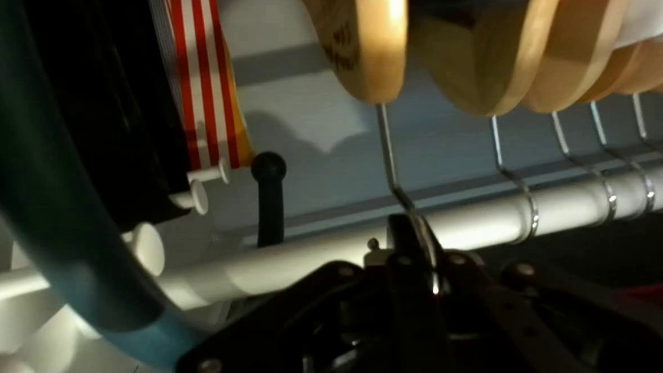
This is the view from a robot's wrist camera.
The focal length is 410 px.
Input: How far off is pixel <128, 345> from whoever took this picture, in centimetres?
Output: 10.8 centimetres
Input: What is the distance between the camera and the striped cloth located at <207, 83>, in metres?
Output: 0.307 metres
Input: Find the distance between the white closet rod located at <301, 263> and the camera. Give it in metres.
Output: 0.223 metres
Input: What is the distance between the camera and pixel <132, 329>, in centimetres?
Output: 10.6 centimetres
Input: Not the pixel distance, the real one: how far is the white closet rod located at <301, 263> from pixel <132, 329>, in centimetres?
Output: 12.2 centimetres
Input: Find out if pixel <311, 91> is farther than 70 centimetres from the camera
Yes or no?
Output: No
